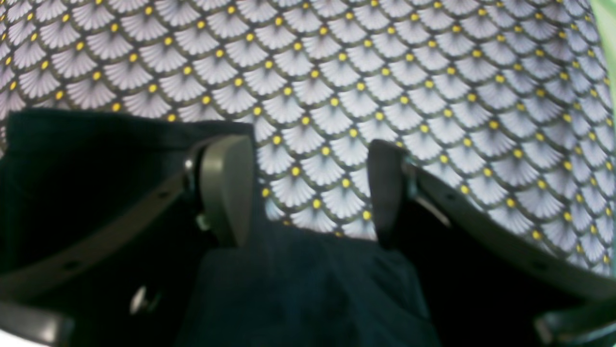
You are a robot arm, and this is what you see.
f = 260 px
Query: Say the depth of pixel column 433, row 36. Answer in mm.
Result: Roughly 221 mm from the viewpoint.
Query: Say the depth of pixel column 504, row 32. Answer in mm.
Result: Roughly 229 mm from the viewpoint.
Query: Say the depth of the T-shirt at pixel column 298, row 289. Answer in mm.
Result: Roughly 170 mm from the viewpoint.
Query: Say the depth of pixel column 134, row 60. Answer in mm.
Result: Roughly 188 mm from the viewpoint.
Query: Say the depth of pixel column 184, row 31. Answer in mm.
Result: Roughly 195 mm from the viewpoint.
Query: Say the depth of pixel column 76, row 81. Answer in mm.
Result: Roughly 180 mm from the viewpoint.
